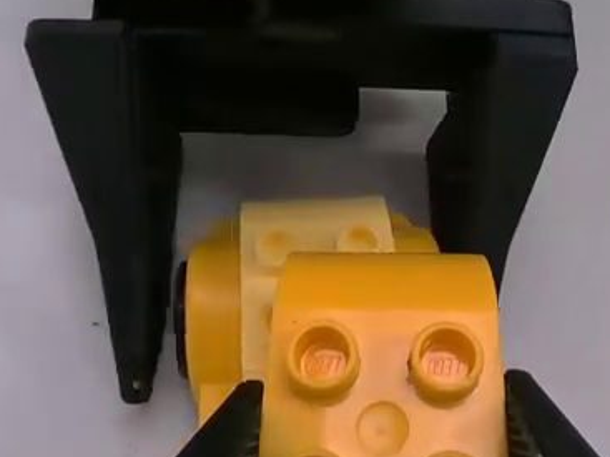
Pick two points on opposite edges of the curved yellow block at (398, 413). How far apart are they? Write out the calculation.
True size ≈ 3.0 cm
Opposite edges: (263, 413), (504, 413)
Size in pixels = 504 - 263 = 241 px
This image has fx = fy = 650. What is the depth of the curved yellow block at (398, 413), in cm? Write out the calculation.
Distance from the camera = focal length × true size / size in pixels = 650 × 3.0 / 241 = 8.1 cm
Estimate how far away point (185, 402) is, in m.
0.150
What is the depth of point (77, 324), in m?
0.158
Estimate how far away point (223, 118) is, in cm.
17.8
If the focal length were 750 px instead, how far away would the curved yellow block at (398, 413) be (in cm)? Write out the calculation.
Distance from the camera = focal length × true size / size in pixels = 750 × 3.0 / 241 = 9.3 cm
